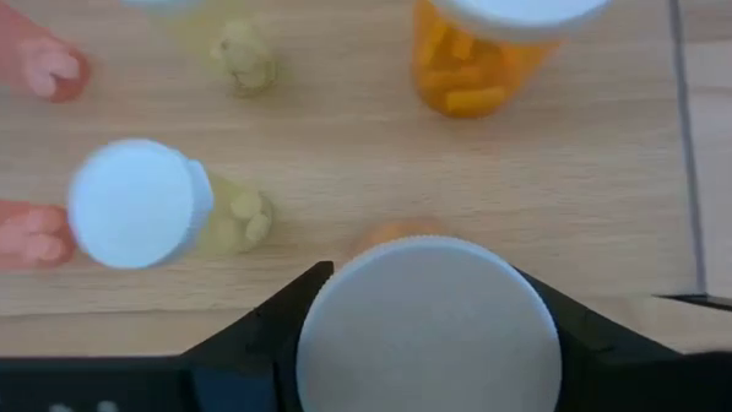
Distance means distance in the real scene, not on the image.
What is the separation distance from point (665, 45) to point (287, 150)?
15.1 centimetres

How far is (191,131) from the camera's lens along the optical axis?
0.152 m

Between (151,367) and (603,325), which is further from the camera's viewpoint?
(603,325)

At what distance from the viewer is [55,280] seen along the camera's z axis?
15.0cm

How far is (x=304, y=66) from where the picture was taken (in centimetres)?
15.3

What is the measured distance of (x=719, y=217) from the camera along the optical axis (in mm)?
168

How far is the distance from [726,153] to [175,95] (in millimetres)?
231

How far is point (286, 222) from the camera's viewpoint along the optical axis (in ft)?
0.482

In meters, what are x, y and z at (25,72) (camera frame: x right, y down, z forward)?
(-0.135, -0.053, 0.157)

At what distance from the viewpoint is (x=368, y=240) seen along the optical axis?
14.5cm

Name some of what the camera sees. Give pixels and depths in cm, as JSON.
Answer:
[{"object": "white cap", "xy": [320, 319], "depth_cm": 7.3}, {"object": "orange bottle", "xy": [427, 319], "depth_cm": 7.2}]

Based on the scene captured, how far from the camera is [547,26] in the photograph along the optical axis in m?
0.083

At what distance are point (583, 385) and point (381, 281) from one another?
36mm

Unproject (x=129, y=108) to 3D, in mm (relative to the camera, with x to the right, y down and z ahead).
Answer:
(-92, -38, 154)

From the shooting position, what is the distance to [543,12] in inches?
3.25

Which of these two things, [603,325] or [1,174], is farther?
[1,174]

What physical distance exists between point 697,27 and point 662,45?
1.81 inches

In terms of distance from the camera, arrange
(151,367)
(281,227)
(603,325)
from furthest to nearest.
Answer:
(281,227) → (603,325) → (151,367)
